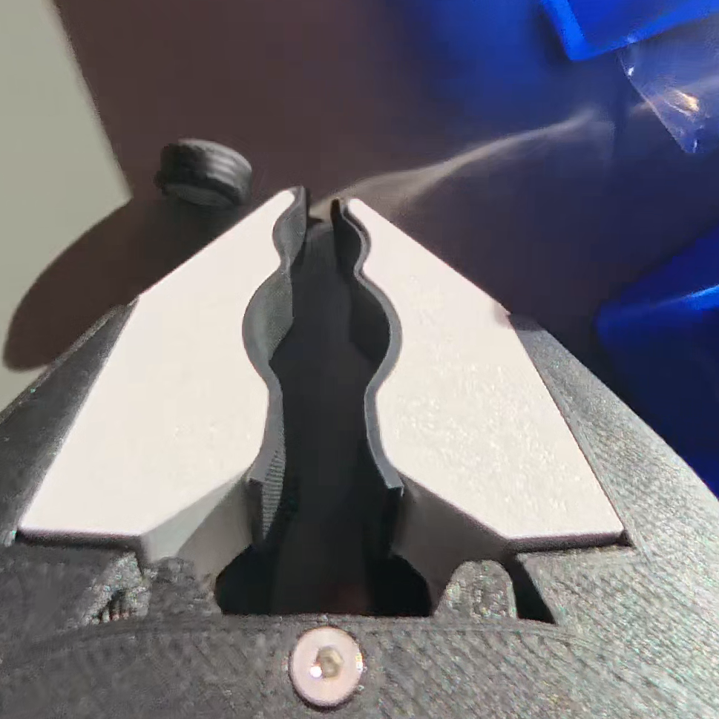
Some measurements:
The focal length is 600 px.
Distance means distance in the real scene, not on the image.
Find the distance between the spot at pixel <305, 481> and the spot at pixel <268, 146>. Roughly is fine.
8 cm
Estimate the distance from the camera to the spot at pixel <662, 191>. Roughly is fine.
19 cm
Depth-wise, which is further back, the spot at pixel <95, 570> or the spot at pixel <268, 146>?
The spot at pixel <268, 146>
